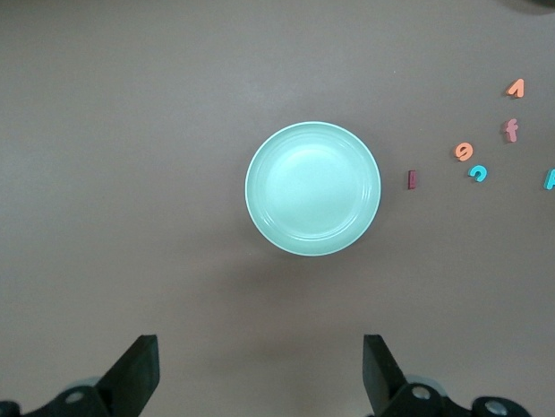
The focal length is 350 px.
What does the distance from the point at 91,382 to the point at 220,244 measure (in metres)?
0.34

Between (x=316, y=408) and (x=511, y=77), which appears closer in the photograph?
(x=511, y=77)

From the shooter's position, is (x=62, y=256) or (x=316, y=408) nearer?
(x=62, y=256)

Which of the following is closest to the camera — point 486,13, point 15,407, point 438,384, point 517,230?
point 15,407

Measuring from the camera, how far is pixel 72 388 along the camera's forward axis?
0.11m

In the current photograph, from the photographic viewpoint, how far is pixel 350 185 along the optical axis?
521 mm

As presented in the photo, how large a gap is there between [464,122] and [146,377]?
20.97 inches

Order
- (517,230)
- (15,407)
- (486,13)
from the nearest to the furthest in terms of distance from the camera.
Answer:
(15,407) → (486,13) → (517,230)

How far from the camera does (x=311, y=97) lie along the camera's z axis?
507mm

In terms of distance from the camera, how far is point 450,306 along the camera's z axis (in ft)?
1.83

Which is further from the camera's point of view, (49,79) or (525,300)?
(525,300)

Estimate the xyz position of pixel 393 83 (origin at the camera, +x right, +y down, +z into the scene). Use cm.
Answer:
(16.9, -18.1, 50.1)

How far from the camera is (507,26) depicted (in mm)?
484

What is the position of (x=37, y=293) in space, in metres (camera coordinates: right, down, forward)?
(-0.394, 0.139, 0.569)

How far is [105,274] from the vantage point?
1.841 feet

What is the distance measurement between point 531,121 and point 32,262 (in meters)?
0.80

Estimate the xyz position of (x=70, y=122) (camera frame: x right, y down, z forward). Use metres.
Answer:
(-0.309, -0.128, 0.520)

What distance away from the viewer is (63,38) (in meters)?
0.50

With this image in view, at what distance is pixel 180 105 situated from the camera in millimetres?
512

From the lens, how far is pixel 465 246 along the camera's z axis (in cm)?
54.1

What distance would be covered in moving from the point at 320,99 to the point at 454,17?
0.22 metres

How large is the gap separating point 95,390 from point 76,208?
1.673 ft

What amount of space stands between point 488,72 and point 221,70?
0.39 m
